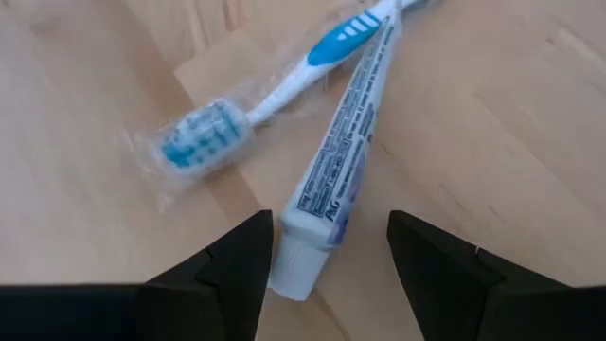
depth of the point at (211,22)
roughly 14.3 cm
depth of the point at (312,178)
roughly 10.2 cm
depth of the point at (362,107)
roughly 10.6 cm
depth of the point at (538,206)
roughly 10.8 cm
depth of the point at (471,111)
roughly 11.9 cm
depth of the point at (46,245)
roughly 12.6 cm
